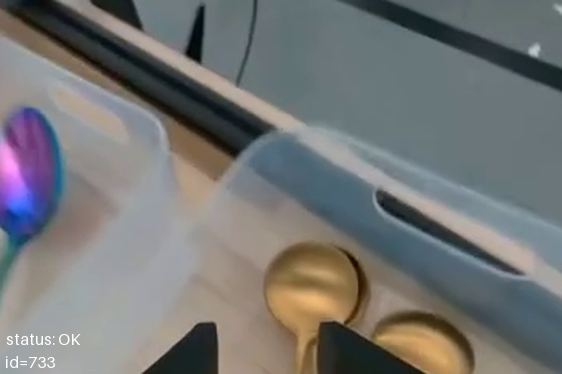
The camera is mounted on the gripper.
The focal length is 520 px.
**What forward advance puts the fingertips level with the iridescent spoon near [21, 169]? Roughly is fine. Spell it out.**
one hundred fifty millimetres

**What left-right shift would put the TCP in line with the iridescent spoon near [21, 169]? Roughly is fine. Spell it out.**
one hundred eight millimetres to the left

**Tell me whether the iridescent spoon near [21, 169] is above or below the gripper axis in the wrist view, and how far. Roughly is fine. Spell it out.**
six millimetres up

